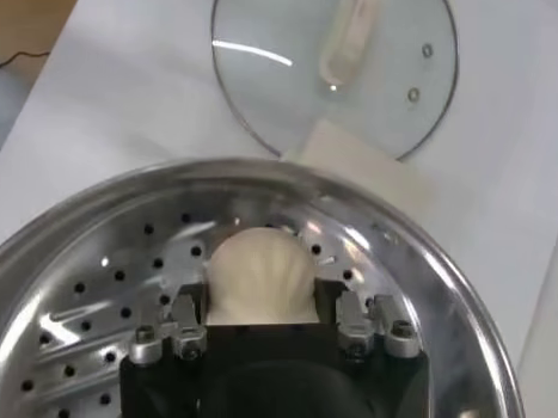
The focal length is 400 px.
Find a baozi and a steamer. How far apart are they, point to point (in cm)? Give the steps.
Baozi: pixel (256, 277), depth: about 22.6 cm
Steamer: pixel (48, 247), depth: about 24.4 cm
Gap across the image: about 13.0 cm
Depth gap = 24.4 - 22.6 = 1.8 cm
Distance = sqrt(gap across the image^2 + depth gap^2) = sqrt(13.0^2 + 1.8^2) = 13.1 cm
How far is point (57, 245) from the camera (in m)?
0.247
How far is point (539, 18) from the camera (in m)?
0.483
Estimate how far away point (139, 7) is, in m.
0.409
